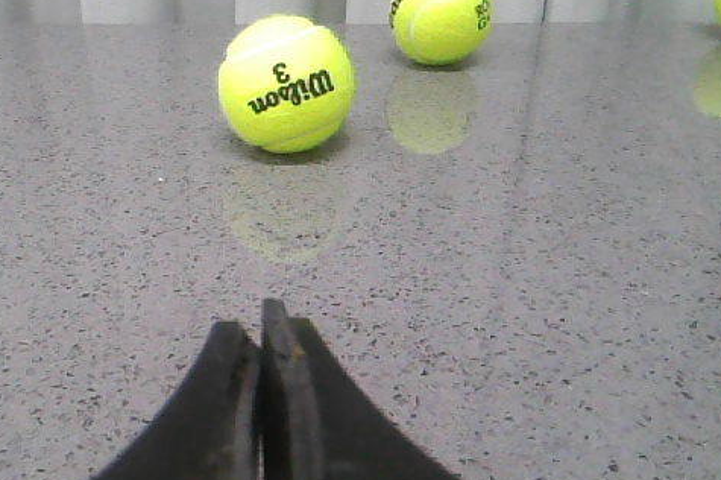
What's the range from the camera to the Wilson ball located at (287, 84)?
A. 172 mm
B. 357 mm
B. 357 mm
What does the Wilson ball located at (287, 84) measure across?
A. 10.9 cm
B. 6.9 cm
B. 6.9 cm
